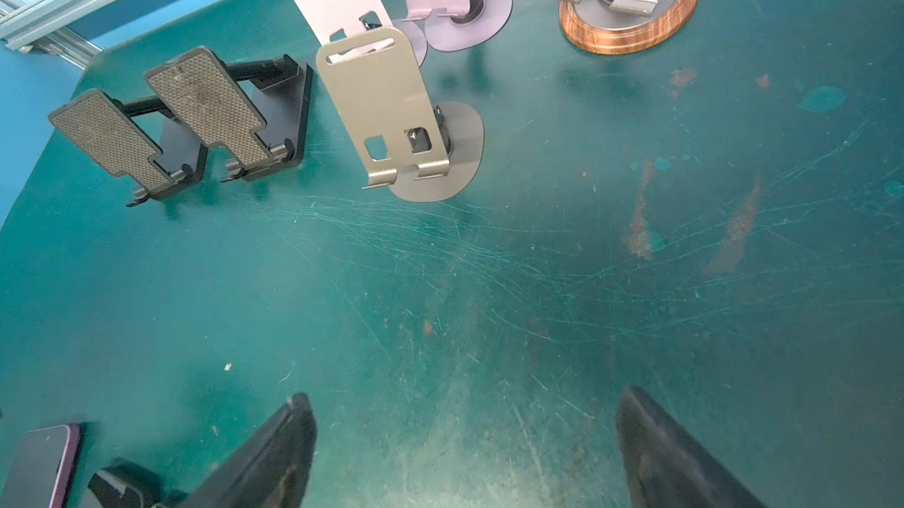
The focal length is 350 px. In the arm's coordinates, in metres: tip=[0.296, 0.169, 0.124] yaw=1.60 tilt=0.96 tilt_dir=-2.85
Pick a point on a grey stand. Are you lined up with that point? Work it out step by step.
Grey stand: at (383, 105)
Going straight down, the gripper lands at: (527, 399)
Offset right in the picture: about -0.057 m
Offset up in the picture: about 0.145 m
Picture right, in the arm's axes = (cos(yaw), sin(yaw)) = (cos(1.60), sin(1.60)) = (-0.029, 1.000)
Picture up, in the arm's axes = (-sin(yaw), cos(yaw)) = (-1.000, -0.029)
Move = offset right * picture right + offset up * picture up = -0.057 * (-0.029, 1.000) + 0.145 * (-1.000, -0.029) = (-0.143, -0.061) m
Target = tip + move = (0.296, 0.169) + (-0.143, -0.061) = (0.153, 0.108) m
Length of the move = sqrt((-0.143)^2 + (-0.061)^2) = 0.155 m
Lined up (within 0.02 m)? 0.155 >= 0.02, so no
